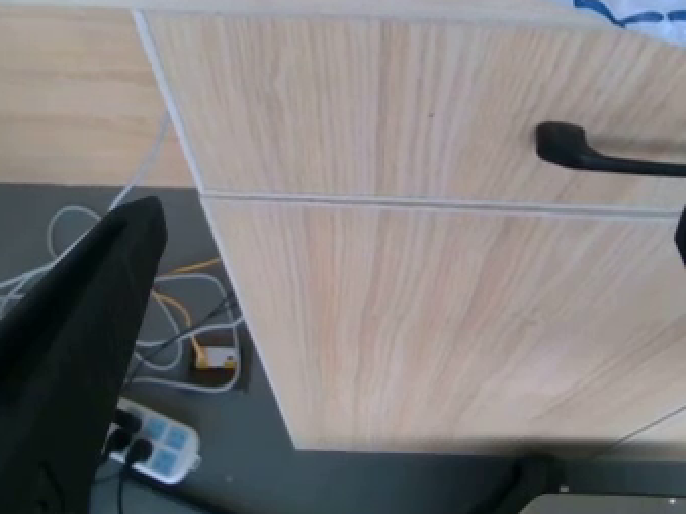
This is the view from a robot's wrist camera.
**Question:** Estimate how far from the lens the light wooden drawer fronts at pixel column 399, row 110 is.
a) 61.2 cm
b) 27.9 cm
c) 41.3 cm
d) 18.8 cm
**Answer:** b

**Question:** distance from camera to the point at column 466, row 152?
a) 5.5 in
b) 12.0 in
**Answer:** b

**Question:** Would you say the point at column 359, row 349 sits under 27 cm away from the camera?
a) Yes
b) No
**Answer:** b

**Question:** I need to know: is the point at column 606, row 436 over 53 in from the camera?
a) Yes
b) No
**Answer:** b

